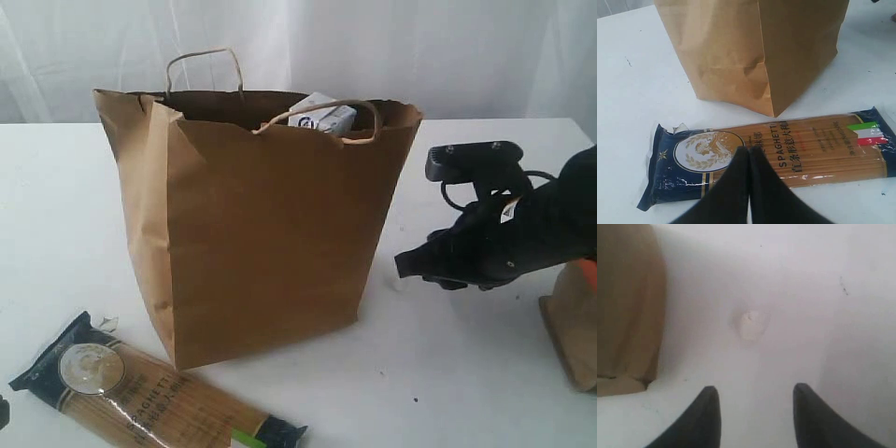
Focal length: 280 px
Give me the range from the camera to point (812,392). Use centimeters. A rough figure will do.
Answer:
10 centimetres from the camera.
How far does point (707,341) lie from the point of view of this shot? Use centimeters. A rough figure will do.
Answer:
Point (707,341) sits about 22 centimetres away.
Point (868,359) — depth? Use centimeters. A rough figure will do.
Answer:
That's 21 centimetres.
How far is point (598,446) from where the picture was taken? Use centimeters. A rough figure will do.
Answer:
Approximately 21 centimetres.
